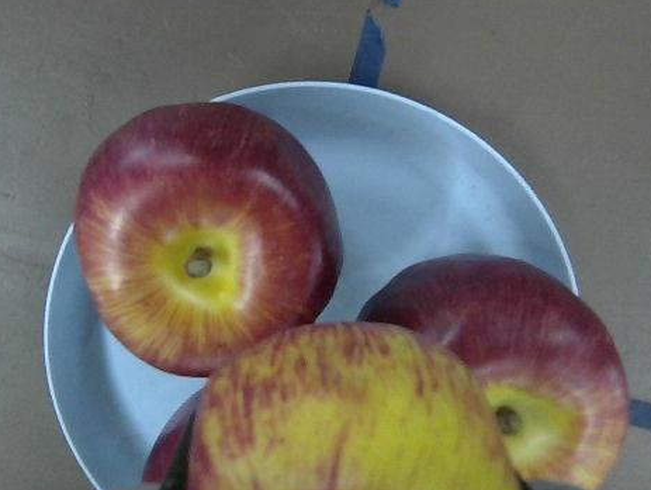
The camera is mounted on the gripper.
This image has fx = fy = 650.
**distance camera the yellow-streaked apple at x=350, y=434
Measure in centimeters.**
11.0cm

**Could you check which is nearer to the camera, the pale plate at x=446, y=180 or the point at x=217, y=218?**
the point at x=217, y=218

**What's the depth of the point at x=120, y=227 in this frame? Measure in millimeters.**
164mm

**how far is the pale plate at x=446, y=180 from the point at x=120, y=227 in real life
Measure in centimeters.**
11.3cm

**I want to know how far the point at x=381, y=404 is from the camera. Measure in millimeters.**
114mm

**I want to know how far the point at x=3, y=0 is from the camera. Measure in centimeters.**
21.7cm

